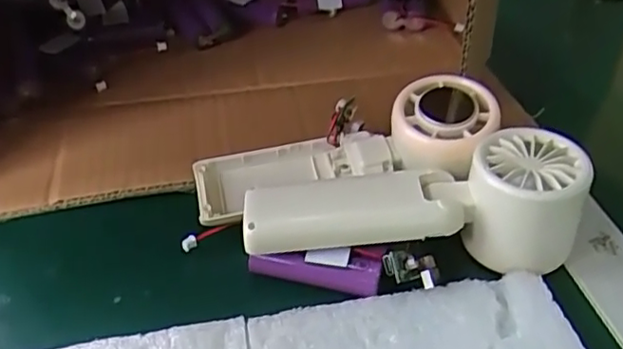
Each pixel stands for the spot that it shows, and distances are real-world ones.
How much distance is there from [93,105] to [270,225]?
210mm

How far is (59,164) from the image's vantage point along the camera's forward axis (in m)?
0.38

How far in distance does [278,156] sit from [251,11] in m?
0.20

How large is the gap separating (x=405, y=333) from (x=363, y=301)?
0.086 feet

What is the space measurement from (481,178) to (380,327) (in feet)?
0.28

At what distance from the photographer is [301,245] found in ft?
0.98

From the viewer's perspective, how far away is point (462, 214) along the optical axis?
0.988 feet

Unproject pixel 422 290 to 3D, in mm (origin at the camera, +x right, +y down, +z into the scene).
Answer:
(52, 54, 292)

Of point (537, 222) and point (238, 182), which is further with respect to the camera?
point (238, 182)

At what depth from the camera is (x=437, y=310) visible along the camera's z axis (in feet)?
0.93

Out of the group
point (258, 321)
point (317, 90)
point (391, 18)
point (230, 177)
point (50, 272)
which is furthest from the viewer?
point (391, 18)

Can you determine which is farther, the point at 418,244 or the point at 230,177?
the point at 230,177

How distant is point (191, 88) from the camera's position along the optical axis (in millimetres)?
451

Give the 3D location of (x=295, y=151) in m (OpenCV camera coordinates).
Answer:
(-0.009, -0.013, 0.359)

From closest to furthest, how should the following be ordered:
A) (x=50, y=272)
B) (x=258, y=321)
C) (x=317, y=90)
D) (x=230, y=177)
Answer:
(x=258, y=321) → (x=50, y=272) → (x=230, y=177) → (x=317, y=90)

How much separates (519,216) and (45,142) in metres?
0.30

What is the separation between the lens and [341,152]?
35.5cm

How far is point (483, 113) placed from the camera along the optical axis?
32.9 centimetres

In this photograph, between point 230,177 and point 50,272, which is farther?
point 230,177

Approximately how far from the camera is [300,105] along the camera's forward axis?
458mm

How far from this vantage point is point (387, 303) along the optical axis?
0.29 m

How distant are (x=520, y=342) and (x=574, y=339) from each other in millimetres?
22

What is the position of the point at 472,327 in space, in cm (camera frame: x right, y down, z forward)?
(7.1, 6.7, 27.5)
